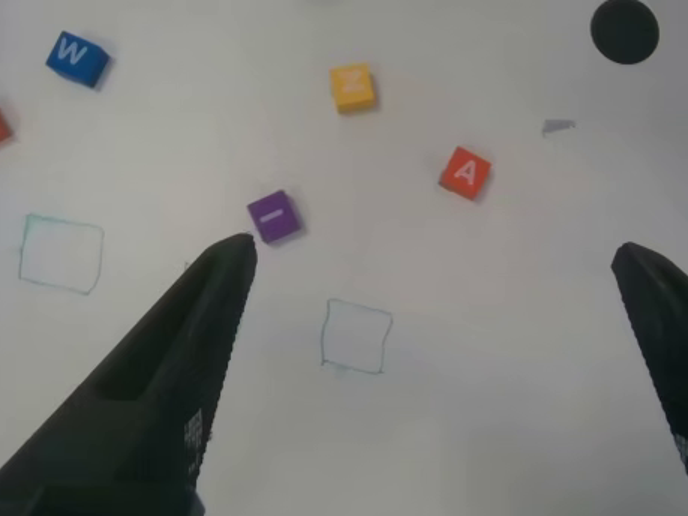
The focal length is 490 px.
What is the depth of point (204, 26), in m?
0.382
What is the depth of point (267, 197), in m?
0.359
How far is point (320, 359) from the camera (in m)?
0.369
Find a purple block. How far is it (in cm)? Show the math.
Location: (272, 210)
Edges: (265, 196), (284, 235)
Size in pixels = √((284 − 265)² + (235 − 196)²) = 43 px
Actual size ≈ 3.2 cm
Depth = focal length × actual size ÷ size in pixels = 490 × 3.2 ÷ 43 = 36.5 cm
